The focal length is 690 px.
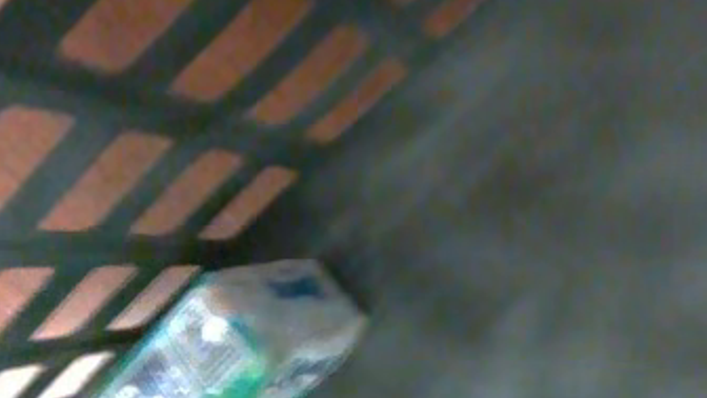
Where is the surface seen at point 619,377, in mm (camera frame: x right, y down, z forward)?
(70, 47, 175)

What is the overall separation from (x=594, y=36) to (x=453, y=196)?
5.6cm

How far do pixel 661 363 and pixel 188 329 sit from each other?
11.9 cm

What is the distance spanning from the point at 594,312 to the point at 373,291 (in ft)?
0.205

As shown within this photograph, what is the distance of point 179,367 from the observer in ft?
0.527

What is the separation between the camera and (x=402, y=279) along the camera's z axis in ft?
0.644

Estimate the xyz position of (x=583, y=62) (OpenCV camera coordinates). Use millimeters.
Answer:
(60, -36, 175)

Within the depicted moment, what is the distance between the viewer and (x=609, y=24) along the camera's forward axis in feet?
0.569

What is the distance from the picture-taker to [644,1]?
0.171m

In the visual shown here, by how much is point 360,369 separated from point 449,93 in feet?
0.278

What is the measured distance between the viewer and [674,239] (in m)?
0.168

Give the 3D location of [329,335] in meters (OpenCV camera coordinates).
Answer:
(-0.006, 0.037, 0.185)

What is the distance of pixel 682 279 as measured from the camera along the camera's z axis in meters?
0.168

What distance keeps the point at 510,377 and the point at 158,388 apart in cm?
9.2

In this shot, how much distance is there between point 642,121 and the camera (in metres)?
0.171

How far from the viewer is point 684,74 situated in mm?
168

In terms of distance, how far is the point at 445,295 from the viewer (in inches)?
7.54
